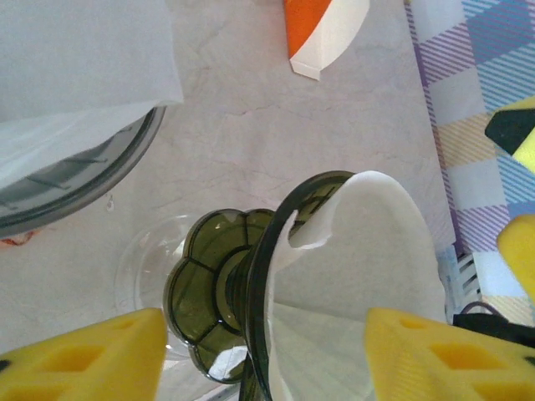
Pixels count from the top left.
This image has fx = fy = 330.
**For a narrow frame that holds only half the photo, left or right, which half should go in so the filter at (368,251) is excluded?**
left

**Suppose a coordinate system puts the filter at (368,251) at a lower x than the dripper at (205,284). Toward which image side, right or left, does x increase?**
left

